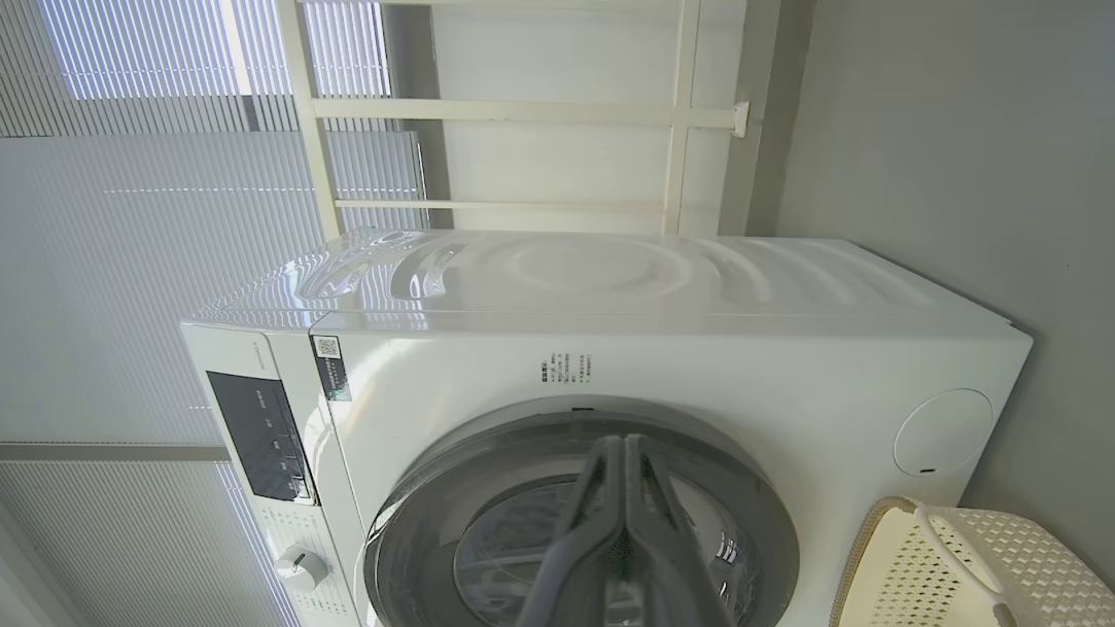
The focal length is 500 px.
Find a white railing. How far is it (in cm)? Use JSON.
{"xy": [678, 116], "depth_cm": 97.5}
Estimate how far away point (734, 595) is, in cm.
53.8
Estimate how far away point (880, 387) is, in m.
0.452
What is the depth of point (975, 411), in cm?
46.8
